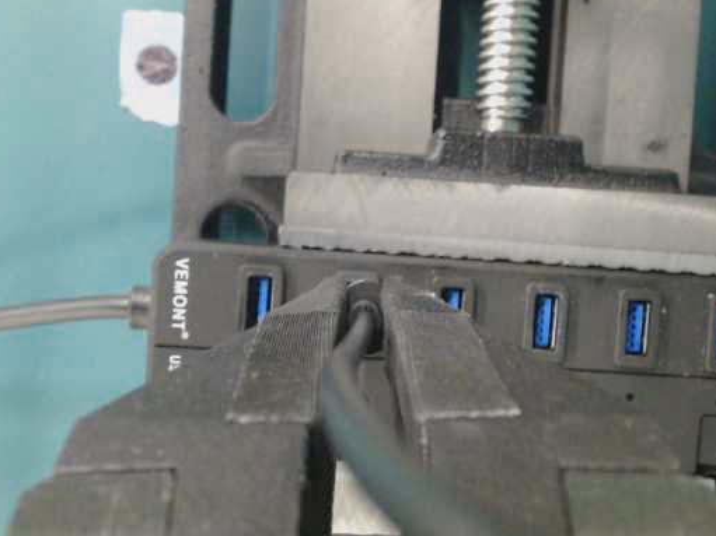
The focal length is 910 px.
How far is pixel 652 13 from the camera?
0.737 ft

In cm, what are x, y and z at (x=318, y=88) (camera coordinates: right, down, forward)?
(-1.0, -4.4, 22.2)

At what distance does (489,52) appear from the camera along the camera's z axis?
0.210 meters

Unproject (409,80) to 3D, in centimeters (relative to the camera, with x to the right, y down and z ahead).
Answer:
(1.3, -4.6, 22.3)

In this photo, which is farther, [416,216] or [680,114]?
[680,114]

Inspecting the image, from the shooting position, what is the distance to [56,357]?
0.820 ft

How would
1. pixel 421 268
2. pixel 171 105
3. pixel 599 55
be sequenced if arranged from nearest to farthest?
pixel 421 268, pixel 599 55, pixel 171 105

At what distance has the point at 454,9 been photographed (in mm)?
247

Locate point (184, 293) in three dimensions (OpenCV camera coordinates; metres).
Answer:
(-0.037, 0.005, 0.195)

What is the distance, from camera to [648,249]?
7.92 inches

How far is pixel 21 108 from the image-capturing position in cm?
24.7

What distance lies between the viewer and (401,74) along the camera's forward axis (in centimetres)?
22.3

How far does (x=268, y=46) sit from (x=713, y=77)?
12.5cm

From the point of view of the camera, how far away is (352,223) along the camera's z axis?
19.8 cm

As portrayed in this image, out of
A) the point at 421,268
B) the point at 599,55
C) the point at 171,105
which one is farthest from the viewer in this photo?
the point at 171,105

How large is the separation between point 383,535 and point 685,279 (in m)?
0.089

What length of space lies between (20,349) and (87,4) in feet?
0.313

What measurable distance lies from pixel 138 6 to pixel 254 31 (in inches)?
1.26

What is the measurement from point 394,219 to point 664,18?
8.9 cm

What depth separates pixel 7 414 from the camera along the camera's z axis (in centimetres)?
25.0

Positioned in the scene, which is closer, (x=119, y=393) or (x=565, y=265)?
(x=565, y=265)

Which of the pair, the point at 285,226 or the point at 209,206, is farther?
the point at 209,206

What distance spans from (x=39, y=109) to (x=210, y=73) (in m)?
0.048
